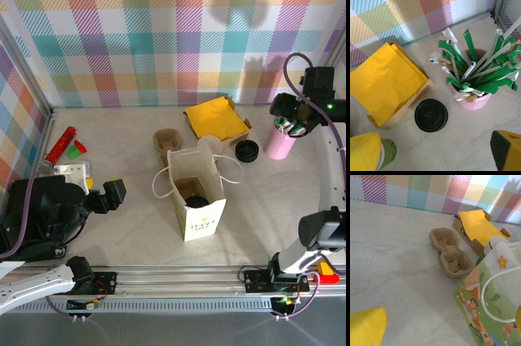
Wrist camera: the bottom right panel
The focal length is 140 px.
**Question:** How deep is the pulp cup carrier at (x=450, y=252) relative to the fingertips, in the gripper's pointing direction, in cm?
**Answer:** 39.2 centimeters forward.

